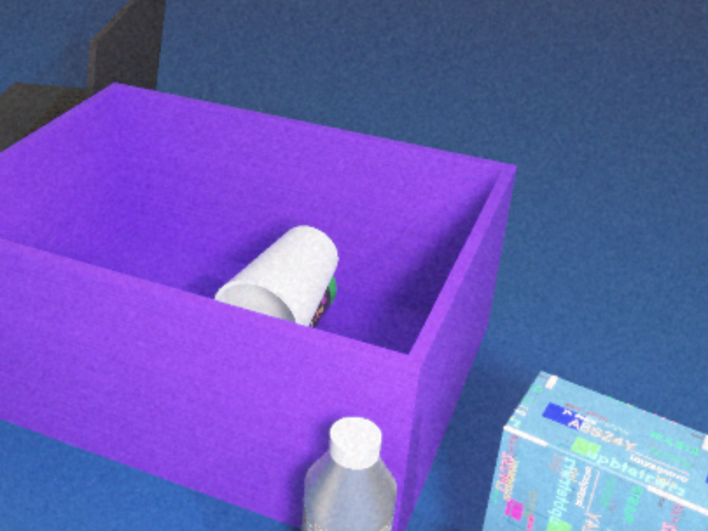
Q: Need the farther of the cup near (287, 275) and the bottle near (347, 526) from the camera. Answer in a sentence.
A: The cup, it's more distant.
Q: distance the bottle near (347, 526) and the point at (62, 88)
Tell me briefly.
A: Close to 91.7cm.
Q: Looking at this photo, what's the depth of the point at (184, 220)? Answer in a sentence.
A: The camera is 94.4cm from the point at (184, 220).
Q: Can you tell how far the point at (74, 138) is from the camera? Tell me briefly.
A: About 83.9cm from the camera.
